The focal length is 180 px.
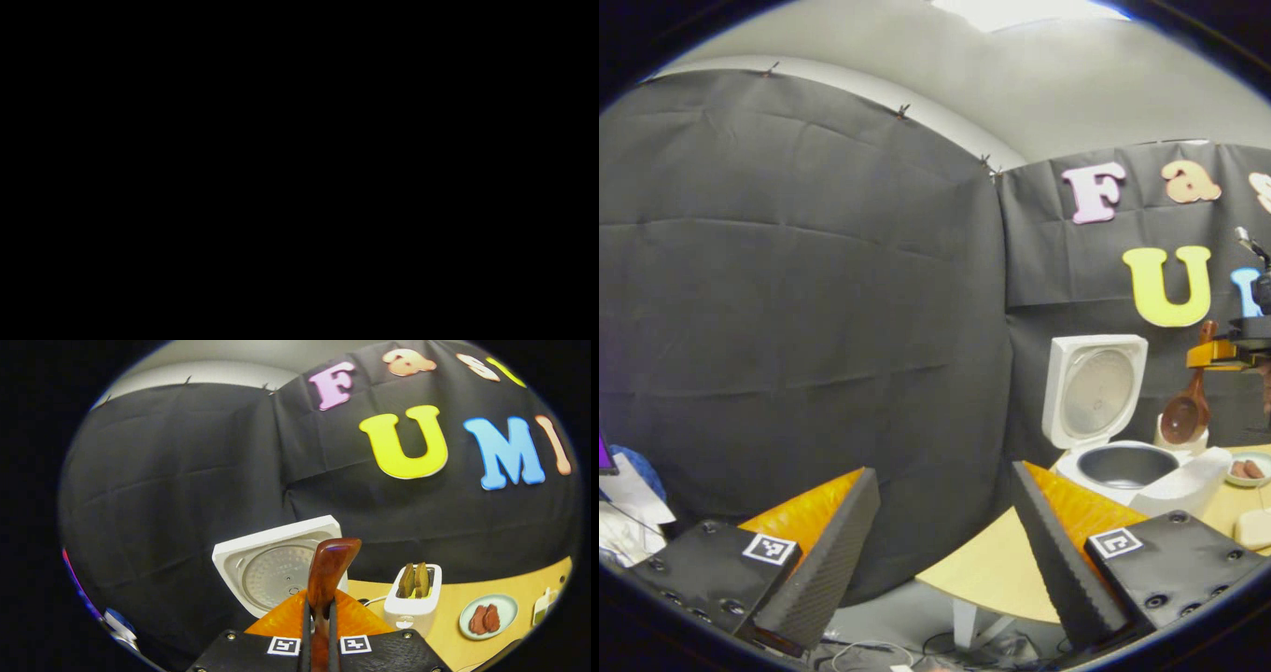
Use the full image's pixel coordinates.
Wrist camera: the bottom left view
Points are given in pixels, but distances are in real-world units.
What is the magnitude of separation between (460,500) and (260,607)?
0.730 metres

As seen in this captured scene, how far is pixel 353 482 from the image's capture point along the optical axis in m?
0.743

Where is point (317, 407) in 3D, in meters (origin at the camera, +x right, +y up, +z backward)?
(0.096, 0.605, -0.807)

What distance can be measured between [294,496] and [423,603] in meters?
0.889

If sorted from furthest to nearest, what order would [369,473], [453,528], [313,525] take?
[369,473], [453,528], [313,525]

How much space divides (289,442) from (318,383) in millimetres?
459

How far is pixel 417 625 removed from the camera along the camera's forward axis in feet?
0.690

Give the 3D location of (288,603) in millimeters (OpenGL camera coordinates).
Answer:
(-7, -78, -109)

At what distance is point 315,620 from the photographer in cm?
10.3

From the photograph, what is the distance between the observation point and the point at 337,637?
65 millimetres

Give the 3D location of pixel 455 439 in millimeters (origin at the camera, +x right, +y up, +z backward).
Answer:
(561, 290, -395)

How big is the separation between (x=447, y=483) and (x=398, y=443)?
0.841 feet

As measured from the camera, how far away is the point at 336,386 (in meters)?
0.688

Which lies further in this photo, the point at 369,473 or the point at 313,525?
the point at 369,473

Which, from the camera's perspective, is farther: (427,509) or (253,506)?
(253,506)

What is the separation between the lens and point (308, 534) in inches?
11.11

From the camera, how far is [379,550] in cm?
70.8

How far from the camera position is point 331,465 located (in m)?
0.815

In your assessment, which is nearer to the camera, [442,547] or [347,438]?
[442,547]

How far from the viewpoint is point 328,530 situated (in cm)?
28.5

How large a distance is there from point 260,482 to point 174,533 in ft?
1.932

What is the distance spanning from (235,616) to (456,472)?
1.344 meters

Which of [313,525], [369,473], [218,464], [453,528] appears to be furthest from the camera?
[218,464]
